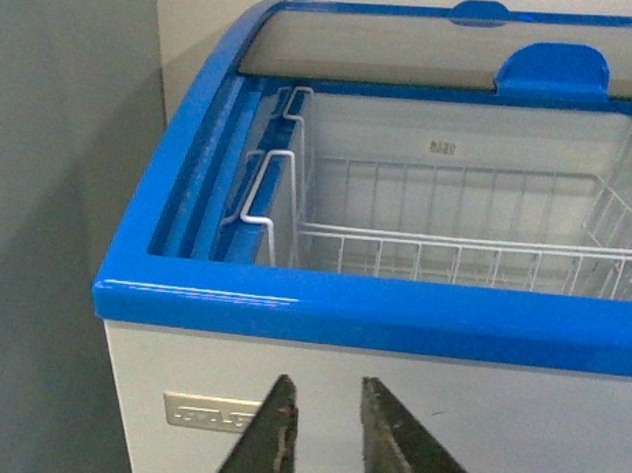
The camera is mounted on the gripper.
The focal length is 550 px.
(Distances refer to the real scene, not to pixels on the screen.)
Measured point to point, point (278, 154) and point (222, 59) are 3.6 inches apart.
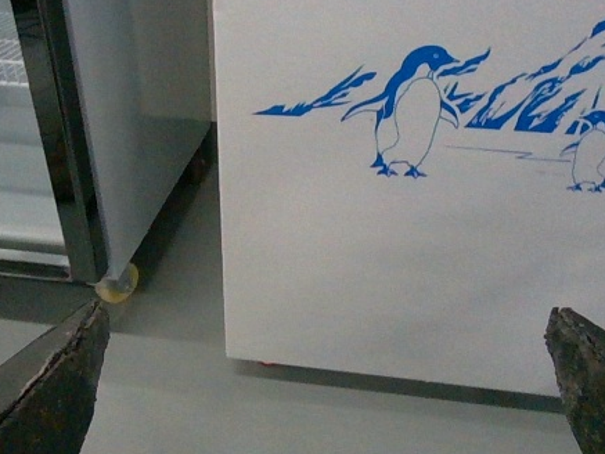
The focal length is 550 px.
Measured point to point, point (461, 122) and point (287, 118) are 5.9 inches apart.
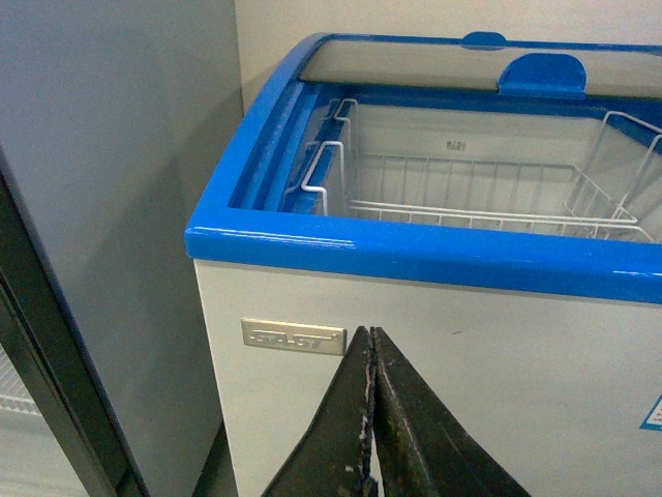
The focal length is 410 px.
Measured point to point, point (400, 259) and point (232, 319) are 5.0 inches apart.
